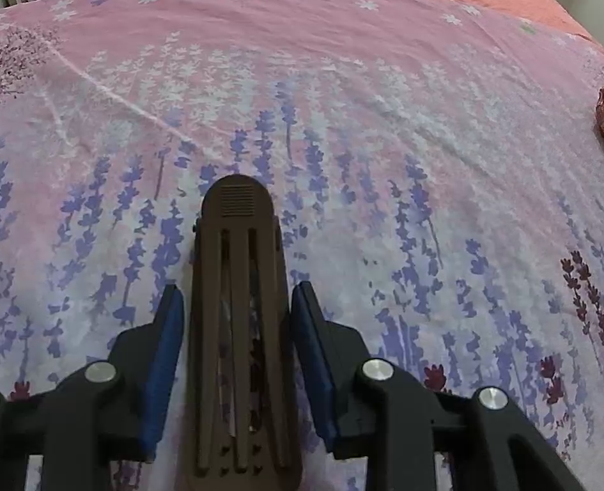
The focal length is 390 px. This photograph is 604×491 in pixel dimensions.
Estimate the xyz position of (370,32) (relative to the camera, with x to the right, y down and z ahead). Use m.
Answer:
(0.054, -0.148, 0.248)

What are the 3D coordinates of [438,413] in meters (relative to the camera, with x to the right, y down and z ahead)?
(0.030, 0.035, 0.075)

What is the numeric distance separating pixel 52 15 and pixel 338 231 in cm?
30.6

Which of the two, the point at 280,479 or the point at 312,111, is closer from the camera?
the point at 280,479

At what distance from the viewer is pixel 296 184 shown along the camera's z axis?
0.16 meters

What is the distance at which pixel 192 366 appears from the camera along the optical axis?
107 mm

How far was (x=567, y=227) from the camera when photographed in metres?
0.17

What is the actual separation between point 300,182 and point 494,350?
103 millimetres

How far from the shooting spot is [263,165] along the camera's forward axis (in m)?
0.17

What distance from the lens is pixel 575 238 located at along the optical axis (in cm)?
16.4

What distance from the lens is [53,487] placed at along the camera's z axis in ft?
0.14

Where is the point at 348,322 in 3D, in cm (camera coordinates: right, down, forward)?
(1.6, 2.6, 13.1)

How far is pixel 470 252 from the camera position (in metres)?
0.15

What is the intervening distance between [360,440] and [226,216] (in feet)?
0.26

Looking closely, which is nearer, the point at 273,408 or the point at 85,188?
the point at 273,408

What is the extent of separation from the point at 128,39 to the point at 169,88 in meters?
0.08

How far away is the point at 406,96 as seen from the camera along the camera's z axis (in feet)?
0.68

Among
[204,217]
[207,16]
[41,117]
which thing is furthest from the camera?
[207,16]

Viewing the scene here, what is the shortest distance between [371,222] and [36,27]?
0.30 meters

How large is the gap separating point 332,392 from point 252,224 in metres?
0.06

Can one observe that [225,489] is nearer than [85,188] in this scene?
Yes

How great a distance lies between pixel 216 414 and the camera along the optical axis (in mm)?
96

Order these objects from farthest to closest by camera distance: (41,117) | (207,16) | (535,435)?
(207,16)
(41,117)
(535,435)
